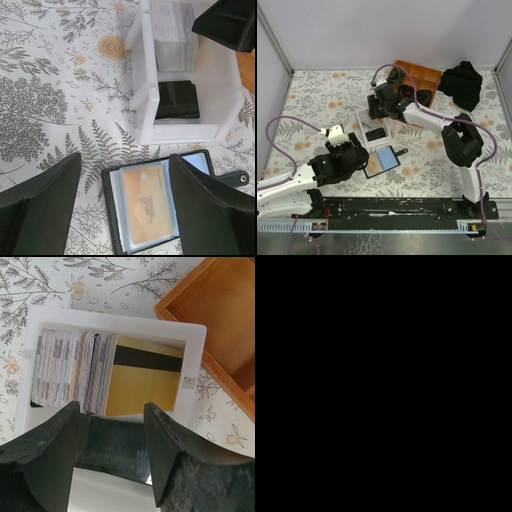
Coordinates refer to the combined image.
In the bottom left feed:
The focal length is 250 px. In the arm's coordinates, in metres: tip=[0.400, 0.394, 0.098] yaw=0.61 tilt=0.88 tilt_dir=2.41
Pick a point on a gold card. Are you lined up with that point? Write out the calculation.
Gold card: at (146, 383)
Spot straight below the gripper: (115, 405)
Error right in the image ~ 0.018 m
Error up in the image ~ 0.013 m
Image right, in the arm's axes = (cos(yaw), sin(yaw)) = (cos(0.61), sin(0.61)) = (0.820, 0.573)
Image up, in the arm's axes = (-sin(yaw), cos(yaw)) = (-0.573, 0.820)
Move = error right * image right + error up * image up = 0.018 * (0.820, 0.573) + 0.013 * (-0.573, 0.820) = (0.007, 0.021) m
Target = tip + move = (0.400, 0.394) + (0.007, 0.021) = (0.407, 0.415) m
Distance to move = sqrt(0.007**2 + 0.021**2) = 0.022 m
Lined up (within 0.02 m)? 0.022 >= 0.02, so no
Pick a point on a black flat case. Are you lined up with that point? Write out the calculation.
Black flat case: at (120, 445)
Spot straight below the gripper: (115, 405)
Error right in the image ~ -0.016 m (as if seen from straight overhead; perspective puts the point's pixel right of the landing spot)
Error up in the image ~ -0.049 m
Image right, in the arm's axes = (cos(yaw), sin(yaw)) = (cos(0.61), sin(0.61)) = (0.820, 0.573)
Image up, in the arm's axes = (-sin(yaw), cos(yaw)) = (-0.573, 0.820)
Move = error right * image right + error up * image up = -0.016 * (0.820, 0.573) + (-0.049) * (-0.573, 0.820) = (0.015, -0.049) m
Target = tip + move = (0.400, 0.394) + (0.015, -0.049) = (0.415, 0.345) m
Distance to move = sqrt(0.015**2 + (-0.049)**2) = 0.051 m
Lined up (within 0.02 m)? 0.051 >= 0.02, so no
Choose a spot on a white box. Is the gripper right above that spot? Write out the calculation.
White box: at (194, 336)
Spot straight below the gripper: (115, 405)
Error right in the image ~ 0.047 m
Error up in the image ~ 0.041 m
Image right, in the arm's axes = (cos(yaw), sin(yaw)) = (cos(0.61), sin(0.61)) = (0.820, 0.573)
Image up, in the arm's axes = (-sin(yaw), cos(yaw)) = (-0.573, 0.820)
Move = error right * image right + error up * image up = 0.047 * (0.820, 0.573) + 0.041 * (-0.573, 0.820) = (0.015, 0.061) m
Target = tip + move = (0.400, 0.394) + (0.015, 0.061) = (0.415, 0.455) m
Distance to move = sqrt(0.015**2 + 0.061**2) = 0.063 m
Lined up (within 0.02 m)? 0.063 >= 0.02, so no
